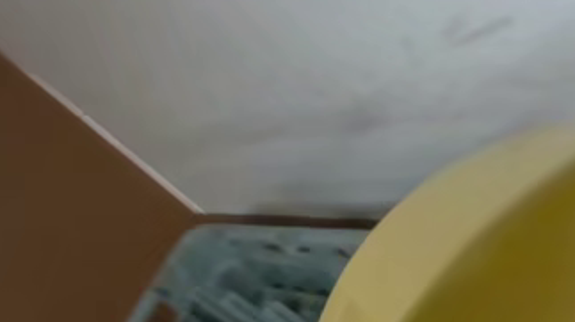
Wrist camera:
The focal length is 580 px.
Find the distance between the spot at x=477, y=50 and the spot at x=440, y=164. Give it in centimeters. approximately 11.9 cm
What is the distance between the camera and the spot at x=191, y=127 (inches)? approximately 22.3 in
